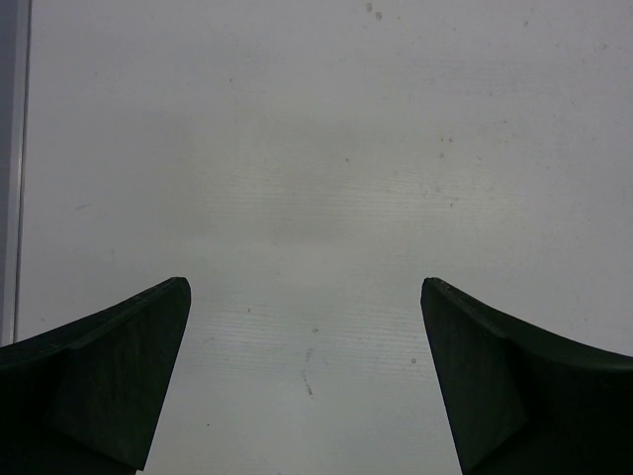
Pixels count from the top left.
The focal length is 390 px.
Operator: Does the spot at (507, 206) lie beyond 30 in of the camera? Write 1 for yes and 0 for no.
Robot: 0
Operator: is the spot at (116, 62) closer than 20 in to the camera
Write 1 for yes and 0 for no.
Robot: 1
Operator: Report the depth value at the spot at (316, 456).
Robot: The spot at (316, 456) sits about 13.7 in away.
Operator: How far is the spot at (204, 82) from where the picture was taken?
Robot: 13.3 in or so.
